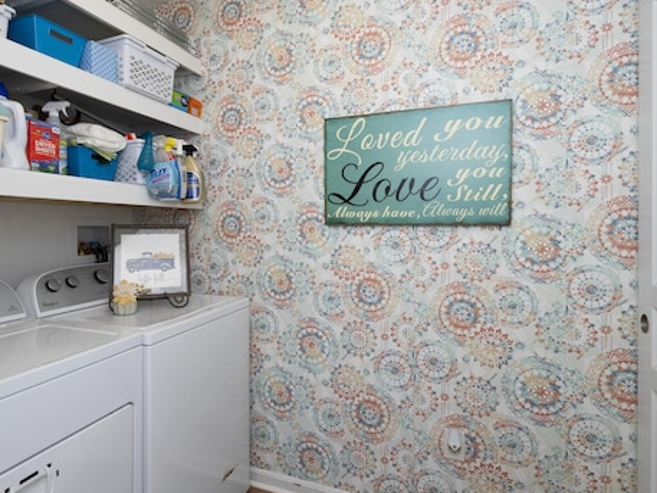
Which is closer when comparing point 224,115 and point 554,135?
point 554,135

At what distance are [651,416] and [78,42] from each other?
2.41m

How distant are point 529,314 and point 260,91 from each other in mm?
1542

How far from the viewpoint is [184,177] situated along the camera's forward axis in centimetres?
174

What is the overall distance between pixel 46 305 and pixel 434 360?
159 cm

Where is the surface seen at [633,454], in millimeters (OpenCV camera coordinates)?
(1071, 738, 1603)

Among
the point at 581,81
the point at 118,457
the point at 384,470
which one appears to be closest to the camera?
the point at 118,457

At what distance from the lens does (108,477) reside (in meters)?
1.16

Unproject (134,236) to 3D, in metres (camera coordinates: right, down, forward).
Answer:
(-0.87, -0.05, 1.71)

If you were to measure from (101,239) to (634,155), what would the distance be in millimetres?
2324

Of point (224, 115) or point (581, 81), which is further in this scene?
point (224, 115)

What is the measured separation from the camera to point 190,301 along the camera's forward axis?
6.13 feet

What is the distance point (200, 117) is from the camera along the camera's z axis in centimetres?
205

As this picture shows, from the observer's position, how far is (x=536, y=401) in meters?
1.68

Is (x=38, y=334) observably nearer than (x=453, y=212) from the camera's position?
Yes

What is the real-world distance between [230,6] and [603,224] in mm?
1924

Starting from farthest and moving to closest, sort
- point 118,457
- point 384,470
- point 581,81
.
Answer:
1. point 384,470
2. point 581,81
3. point 118,457

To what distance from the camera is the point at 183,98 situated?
1926 millimetres

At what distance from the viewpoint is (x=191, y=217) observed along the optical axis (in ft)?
6.90

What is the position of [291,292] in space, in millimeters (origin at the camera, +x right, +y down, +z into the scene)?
(-191, 220, 1953)

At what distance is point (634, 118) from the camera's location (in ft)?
5.05

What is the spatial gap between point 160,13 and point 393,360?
219 centimetres

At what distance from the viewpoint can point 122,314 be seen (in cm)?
153
